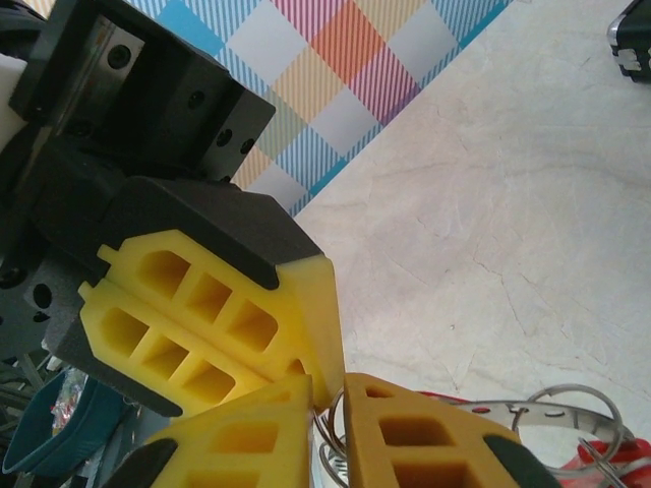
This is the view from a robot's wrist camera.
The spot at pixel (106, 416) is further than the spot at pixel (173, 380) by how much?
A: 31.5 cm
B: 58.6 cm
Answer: B
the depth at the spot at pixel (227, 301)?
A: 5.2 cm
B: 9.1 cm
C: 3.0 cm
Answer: B
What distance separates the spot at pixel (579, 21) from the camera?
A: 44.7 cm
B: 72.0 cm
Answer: A
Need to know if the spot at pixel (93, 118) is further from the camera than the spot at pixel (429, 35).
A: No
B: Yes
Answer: A
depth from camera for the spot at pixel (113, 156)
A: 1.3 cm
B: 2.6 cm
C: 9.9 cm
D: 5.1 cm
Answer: C
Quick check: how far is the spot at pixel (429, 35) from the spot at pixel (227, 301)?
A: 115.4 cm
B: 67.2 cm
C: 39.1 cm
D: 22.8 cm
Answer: B
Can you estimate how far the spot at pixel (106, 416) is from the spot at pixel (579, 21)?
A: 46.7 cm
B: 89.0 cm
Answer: B
